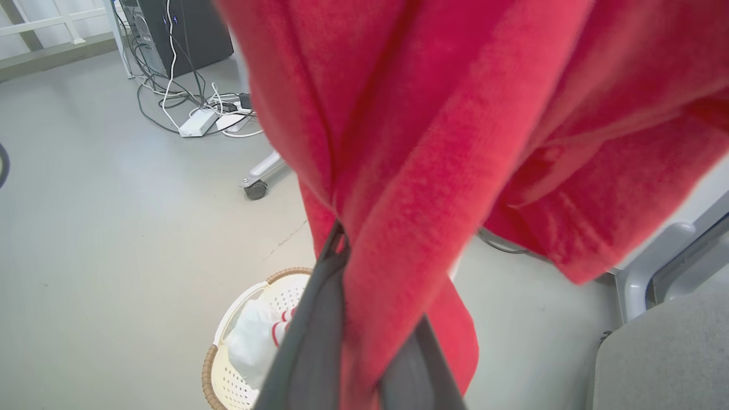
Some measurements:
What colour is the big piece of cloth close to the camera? The cloth is red.
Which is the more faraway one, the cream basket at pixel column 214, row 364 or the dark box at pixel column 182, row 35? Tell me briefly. the dark box
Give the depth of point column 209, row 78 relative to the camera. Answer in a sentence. The depth is 1.521m.
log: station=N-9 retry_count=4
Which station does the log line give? Station N-9
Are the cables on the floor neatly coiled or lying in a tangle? The cables are lying in a loose tangle.
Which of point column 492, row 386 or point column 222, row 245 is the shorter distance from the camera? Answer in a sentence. Point column 492, row 386 sits closer.
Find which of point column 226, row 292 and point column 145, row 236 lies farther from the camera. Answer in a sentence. Point column 145, row 236 is farther.
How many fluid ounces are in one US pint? There are 16 US fluid ounces in one US pint.
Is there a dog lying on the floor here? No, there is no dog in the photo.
